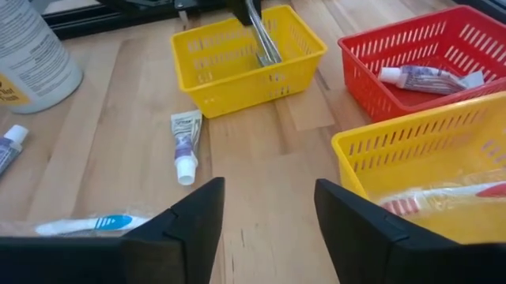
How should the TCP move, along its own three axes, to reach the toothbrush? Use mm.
About 129 mm right, 45 mm down and 64 mm forward.
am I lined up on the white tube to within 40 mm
No.
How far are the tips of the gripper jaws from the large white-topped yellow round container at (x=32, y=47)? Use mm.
It measures 353 mm.
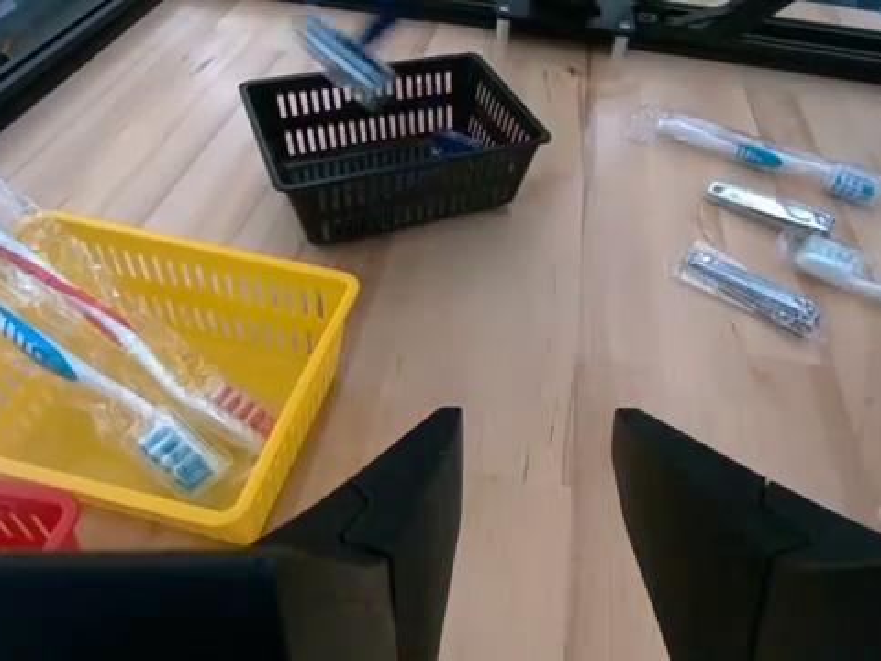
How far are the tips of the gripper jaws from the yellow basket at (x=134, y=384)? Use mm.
It measures 197 mm.
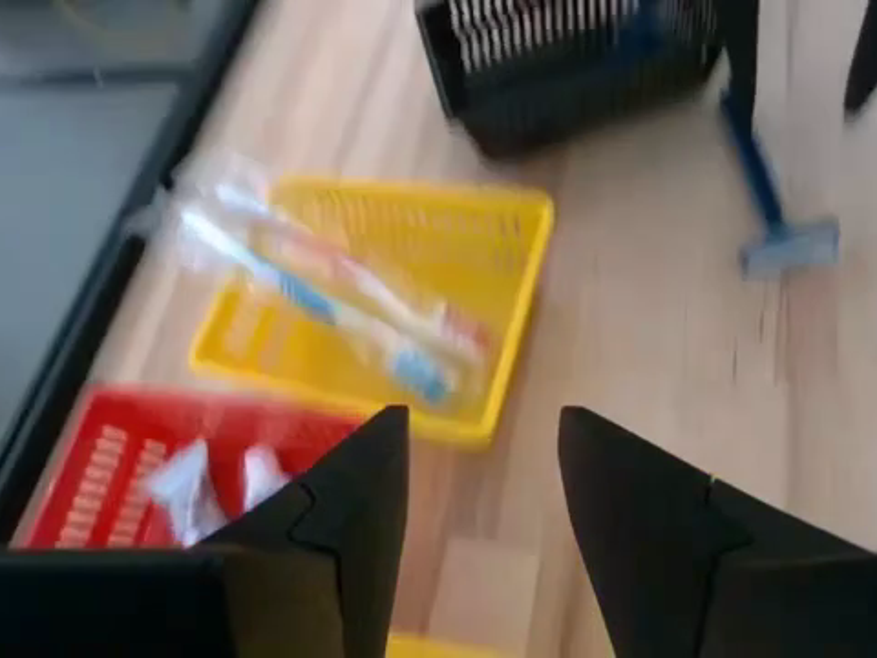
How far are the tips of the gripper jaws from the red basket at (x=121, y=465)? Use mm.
It measures 254 mm.
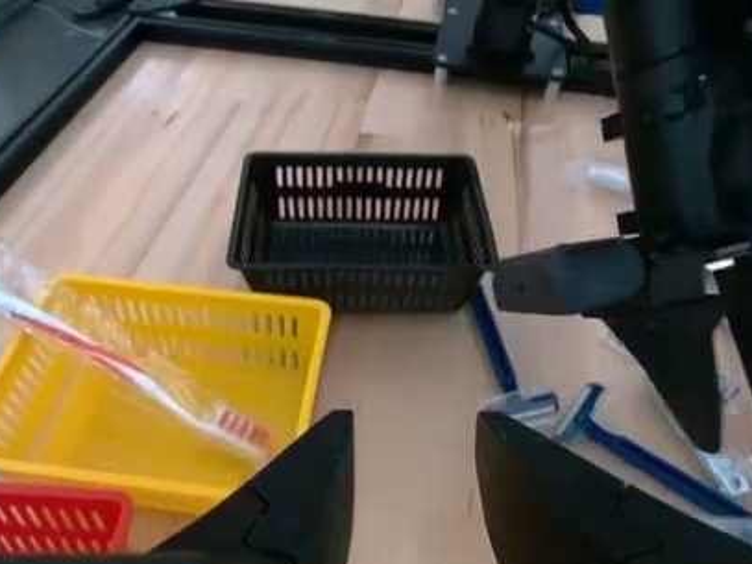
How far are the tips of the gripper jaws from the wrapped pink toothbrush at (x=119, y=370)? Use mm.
It measures 233 mm.
